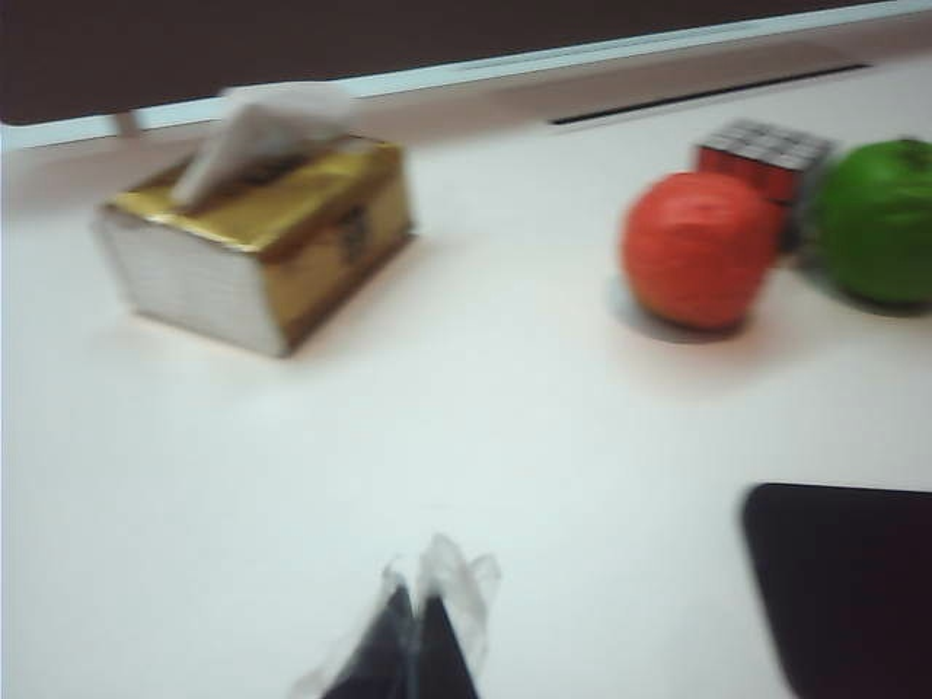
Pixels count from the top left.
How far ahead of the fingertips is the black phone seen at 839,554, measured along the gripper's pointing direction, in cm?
9.6 cm along the approach axis.
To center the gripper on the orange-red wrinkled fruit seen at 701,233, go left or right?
The answer is right.
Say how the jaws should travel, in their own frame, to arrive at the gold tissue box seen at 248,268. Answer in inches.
It's 3.6 in to the left, 1.1 in down and 8.0 in forward in the gripper's frame.
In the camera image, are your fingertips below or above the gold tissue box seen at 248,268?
In the camera image, the fingertips are below the gold tissue box seen at 248,268.
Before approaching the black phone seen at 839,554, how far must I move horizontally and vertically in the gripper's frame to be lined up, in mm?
Aligning the claw with the black phone seen at 839,554 in gripper coordinates takes 128 mm to the right and 86 mm down.
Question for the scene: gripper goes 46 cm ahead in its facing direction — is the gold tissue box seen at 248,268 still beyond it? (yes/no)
no
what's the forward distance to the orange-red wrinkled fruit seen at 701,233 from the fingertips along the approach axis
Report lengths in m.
0.214 m forward.
